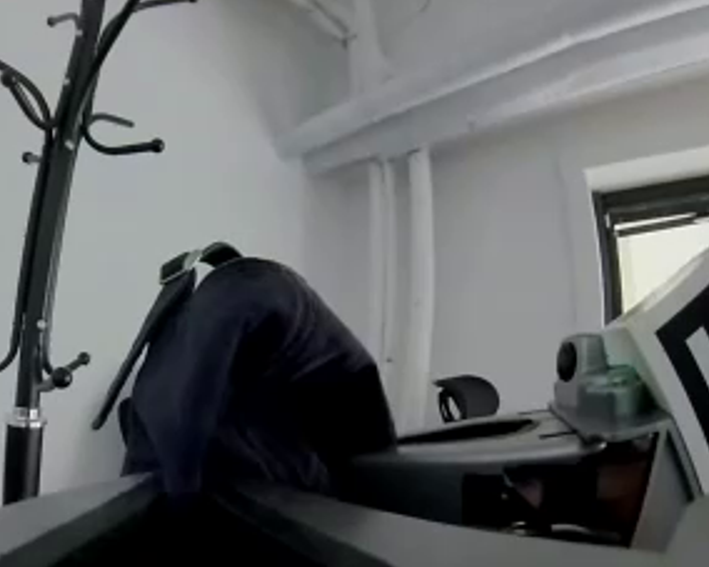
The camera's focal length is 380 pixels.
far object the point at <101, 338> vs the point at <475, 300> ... the point at <475, 300>
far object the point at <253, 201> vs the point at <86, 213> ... the point at <253, 201>
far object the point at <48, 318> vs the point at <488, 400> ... the point at <488, 400>
